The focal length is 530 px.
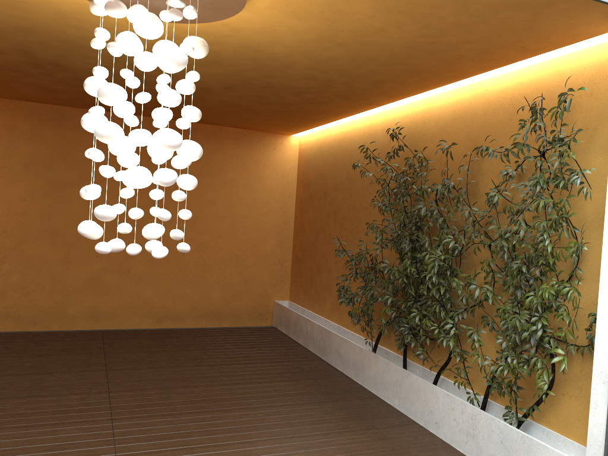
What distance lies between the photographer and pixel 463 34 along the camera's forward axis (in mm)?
3413

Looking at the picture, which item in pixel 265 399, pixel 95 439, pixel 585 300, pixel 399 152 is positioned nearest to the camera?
pixel 585 300

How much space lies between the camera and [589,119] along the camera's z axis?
11.4ft

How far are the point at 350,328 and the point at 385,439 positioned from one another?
2235 mm

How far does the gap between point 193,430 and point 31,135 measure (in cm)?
473

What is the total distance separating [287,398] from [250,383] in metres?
0.53

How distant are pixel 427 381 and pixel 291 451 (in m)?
1.36

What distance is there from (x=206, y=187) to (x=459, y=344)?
4.55 metres

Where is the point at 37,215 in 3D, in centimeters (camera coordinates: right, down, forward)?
(-351, -16, 693)

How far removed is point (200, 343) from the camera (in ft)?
22.5

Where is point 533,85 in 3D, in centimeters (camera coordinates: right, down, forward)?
(171, -106, 392)

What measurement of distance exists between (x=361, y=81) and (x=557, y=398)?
299 cm

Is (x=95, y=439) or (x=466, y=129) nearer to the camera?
(x=95, y=439)

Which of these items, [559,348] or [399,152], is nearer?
[559,348]

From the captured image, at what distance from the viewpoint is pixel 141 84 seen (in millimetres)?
5413

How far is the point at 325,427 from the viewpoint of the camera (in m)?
4.38

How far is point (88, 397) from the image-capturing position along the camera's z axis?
4704mm

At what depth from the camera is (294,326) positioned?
739cm

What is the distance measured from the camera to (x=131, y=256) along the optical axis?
740 cm

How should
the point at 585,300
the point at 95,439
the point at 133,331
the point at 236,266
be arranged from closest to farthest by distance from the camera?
1. the point at 585,300
2. the point at 95,439
3. the point at 133,331
4. the point at 236,266

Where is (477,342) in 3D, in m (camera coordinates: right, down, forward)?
(1.28, 0.85, 3.90)

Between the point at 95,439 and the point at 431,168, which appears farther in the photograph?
the point at 431,168

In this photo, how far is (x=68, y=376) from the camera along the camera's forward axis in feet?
17.2
